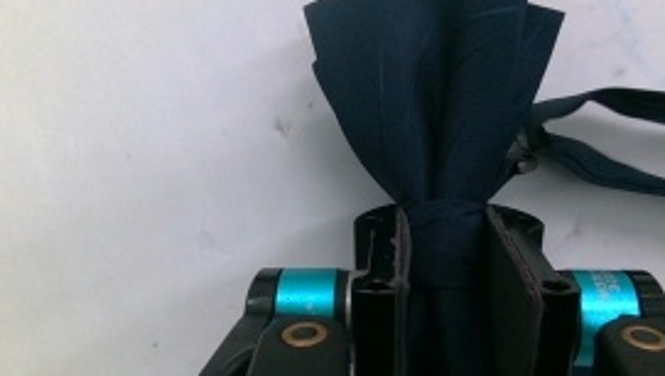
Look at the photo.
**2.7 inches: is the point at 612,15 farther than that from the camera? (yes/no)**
Yes

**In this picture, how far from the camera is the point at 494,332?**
8.1 centimetres

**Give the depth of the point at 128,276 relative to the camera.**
13.4 centimetres

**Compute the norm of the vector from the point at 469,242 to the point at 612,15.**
8.2 centimetres

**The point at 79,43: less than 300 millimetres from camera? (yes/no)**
Yes

